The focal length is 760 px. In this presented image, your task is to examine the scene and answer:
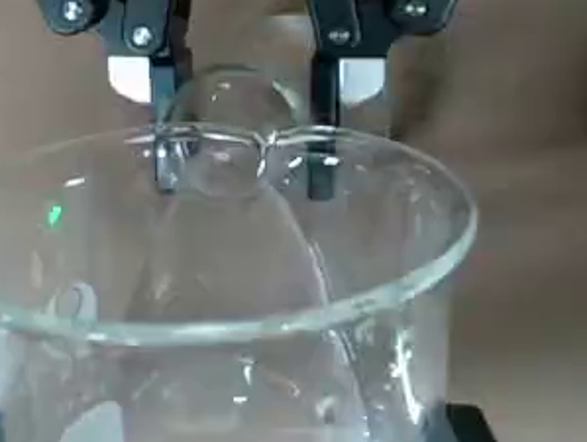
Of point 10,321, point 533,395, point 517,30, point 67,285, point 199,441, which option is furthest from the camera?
point 533,395

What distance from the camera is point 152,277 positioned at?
0.21 meters

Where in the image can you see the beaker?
(209, 356)

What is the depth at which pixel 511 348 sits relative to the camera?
14.56 inches

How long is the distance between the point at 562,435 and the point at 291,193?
0.765 ft

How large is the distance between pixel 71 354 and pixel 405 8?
0.11m

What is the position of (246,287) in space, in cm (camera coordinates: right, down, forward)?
(-1.3, 1.8, 21.4)

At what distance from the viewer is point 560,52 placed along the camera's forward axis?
347mm

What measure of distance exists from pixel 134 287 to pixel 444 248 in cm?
10.6

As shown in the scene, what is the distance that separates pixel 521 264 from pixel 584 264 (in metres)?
0.03

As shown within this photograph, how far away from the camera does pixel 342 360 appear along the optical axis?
0.20 m

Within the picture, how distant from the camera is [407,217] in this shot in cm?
23.7

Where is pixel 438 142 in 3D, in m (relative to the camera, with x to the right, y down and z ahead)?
(0.067, -0.037, 0.355)

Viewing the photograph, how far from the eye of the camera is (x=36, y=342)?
14.8 cm

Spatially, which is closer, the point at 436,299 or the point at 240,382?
the point at 240,382

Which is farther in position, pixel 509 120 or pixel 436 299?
pixel 509 120

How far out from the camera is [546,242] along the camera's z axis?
361 mm

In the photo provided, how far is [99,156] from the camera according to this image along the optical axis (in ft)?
0.71
